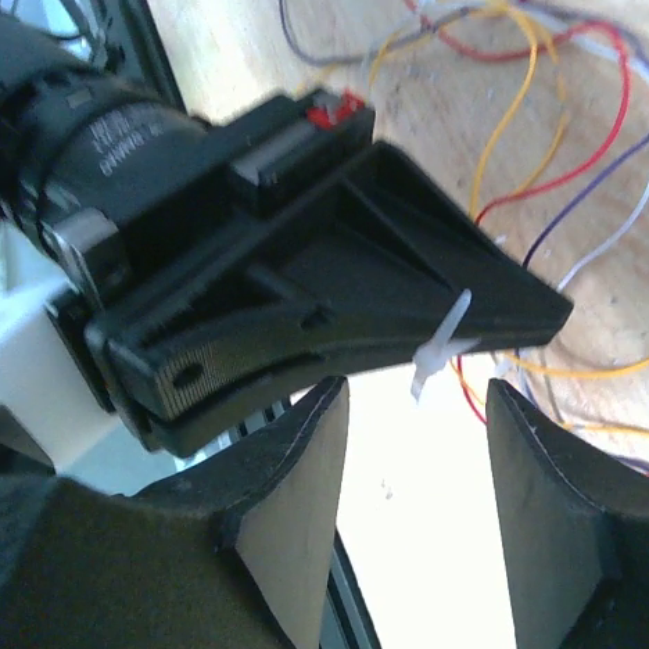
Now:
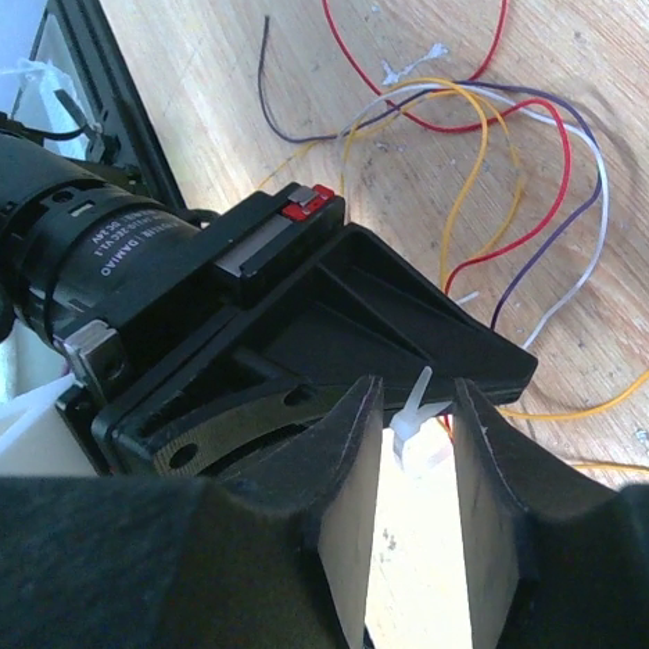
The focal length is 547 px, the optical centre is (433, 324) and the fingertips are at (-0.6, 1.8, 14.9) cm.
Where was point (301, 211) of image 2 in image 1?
[327, 119]
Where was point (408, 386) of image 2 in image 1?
[437, 318]
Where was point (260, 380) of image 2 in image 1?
[275, 300]
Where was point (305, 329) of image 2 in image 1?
[326, 250]
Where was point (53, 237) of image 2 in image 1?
[47, 127]
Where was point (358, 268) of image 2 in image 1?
[385, 190]
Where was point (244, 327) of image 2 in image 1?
[259, 241]
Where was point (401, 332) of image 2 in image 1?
[430, 262]
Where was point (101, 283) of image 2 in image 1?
[101, 180]
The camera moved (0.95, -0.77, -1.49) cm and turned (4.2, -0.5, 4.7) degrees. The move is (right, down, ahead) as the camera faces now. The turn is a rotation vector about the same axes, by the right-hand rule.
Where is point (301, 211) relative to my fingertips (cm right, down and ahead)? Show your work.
In image 1: (327, 119)
Lens distortion: small
With the camera's turn undone = (327, 119) rotated by (-4.2, 0.5, -4.7) degrees = (320, 173)
Disparity in y = 173 - 211 = -38 px
Pixels from centre = 173 - 324 = -151 px
Depth = (focal length * move down - pixels from centre * move ahead) / disparity = (547 * (-0.77) - (-151) * (-1.49)) / (-38) = (-421.19 - 224.99) / (-38) = -646.18 / (-38) = 17.0 cm
Right of the camera = (x - centre x) * depth / focal length = (301 - 433) * 17.0 / 547 = -4.1 cm
Down from the camera = (y - centre y) * depth / focal length = (211 - 324) * 17.0 / 547 = -3.5 cm
Offset = (right, down, depth) - fingertips = (-4.1, -3.5, 17.0) - (-0.6, 1.8, 14.9) = (-3.5, -5.3, 2.1) cm
Is that point where the fingertips would close? no
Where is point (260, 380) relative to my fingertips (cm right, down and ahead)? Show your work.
In image 1: (275, 300)
Lens distortion: small
With the camera's turn undone = (275, 300) rotated by (-4.2, 0.5, -4.7) degrees = (280, 353)
Disparity in y = 353 - 380 = -27 px
Pixels from centre = 353 - 324 = 29 px
Depth = (focal length * move down - pixels from centre * move ahead) / disparity = (547 * (-0.77) - 29 * (-1.49)) / (-27) = (-421.19 - (-43.21)) / (-27) = -377.98 / (-27) = 14.0 cm
Right of the camera = (x - centre x) * depth / focal length = (260 - 433) * 14.0 / 547 = -4.4 cm
Down from the camera = (y - centre y) * depth / focal length = (380 - 324) * 14.0 / 547 = 1.4 cm
Offset = (right, down, depth) - fingertips = (-4.4, 1.4, 14.0) - (-0.6, 1.8, 14.9) = (-3.8, -0.4, -0.9) cm
Is that point where the fingertips would close? maybe
